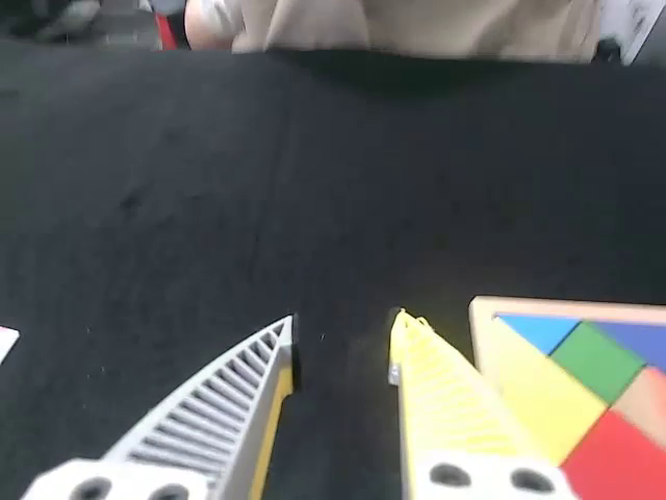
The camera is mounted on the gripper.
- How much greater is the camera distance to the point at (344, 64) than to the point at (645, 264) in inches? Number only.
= 5.8
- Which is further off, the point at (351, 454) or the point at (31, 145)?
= point at (31, 145)
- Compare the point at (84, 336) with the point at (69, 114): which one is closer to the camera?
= point at (84, 336)
